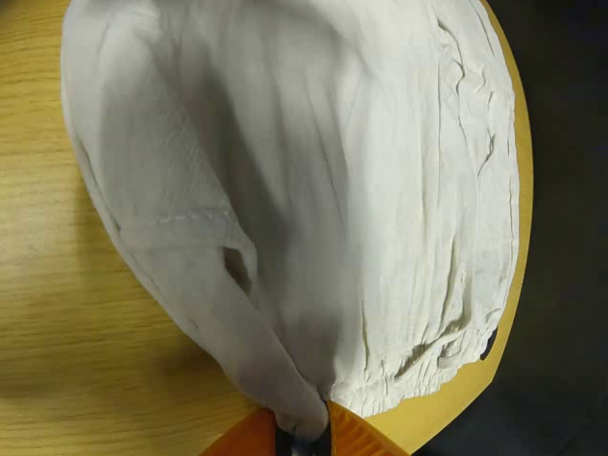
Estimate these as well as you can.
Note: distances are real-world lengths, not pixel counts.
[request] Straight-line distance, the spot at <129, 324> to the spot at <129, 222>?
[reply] approx. 3.9 centimeters
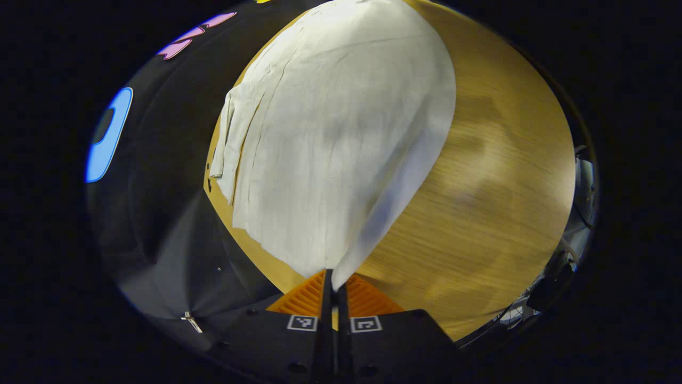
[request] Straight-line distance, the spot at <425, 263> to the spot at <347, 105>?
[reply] approx. 15.7 centimeters
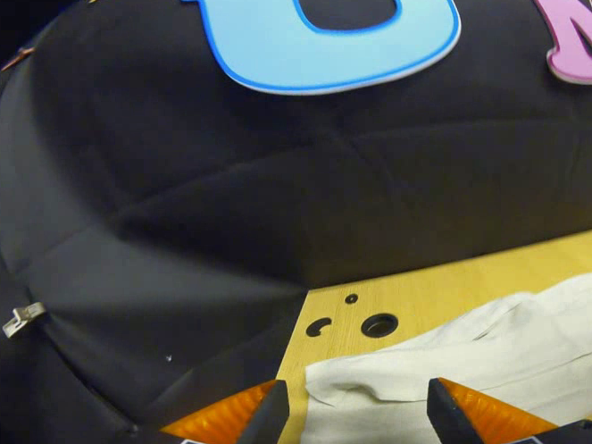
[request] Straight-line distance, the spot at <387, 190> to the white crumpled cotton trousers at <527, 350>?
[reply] approx. 26.7 centimeters
